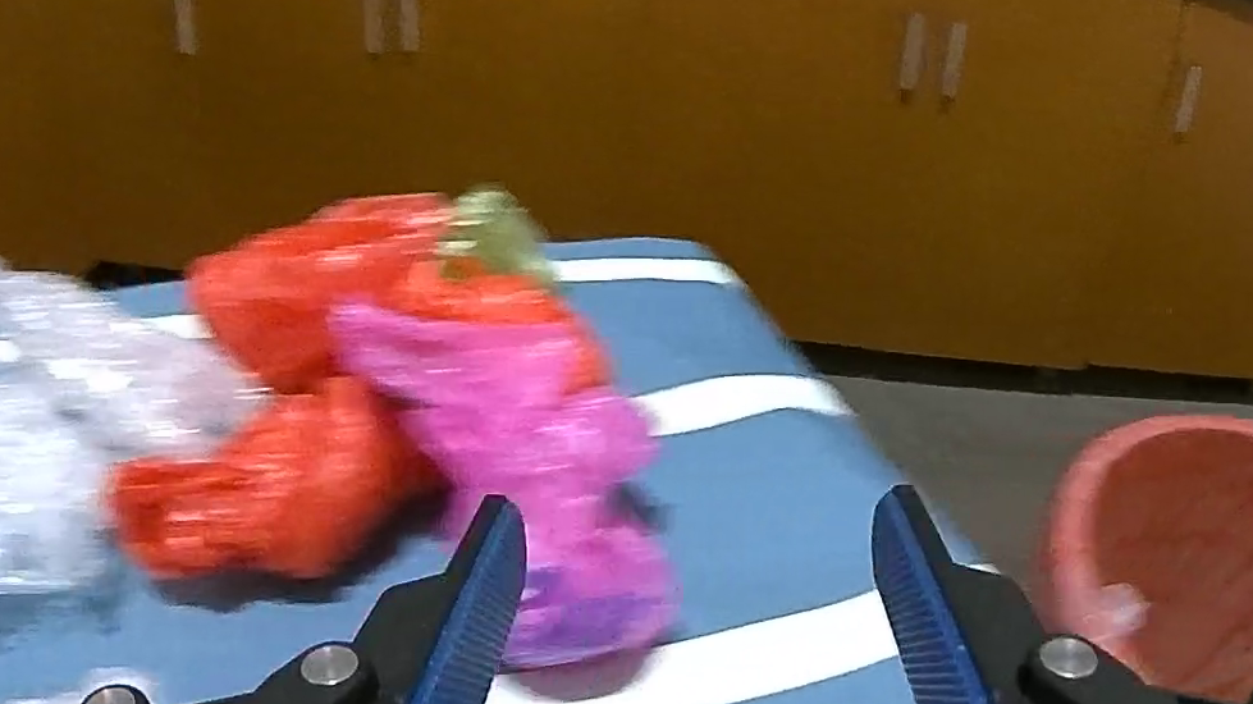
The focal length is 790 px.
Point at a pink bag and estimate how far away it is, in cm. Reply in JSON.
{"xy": [494, 408], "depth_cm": 23.9}
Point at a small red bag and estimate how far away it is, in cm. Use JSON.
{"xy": [302, 484], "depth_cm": 23.0}
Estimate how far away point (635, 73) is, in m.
1.05
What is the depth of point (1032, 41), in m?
0.98
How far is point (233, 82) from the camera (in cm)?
107.8
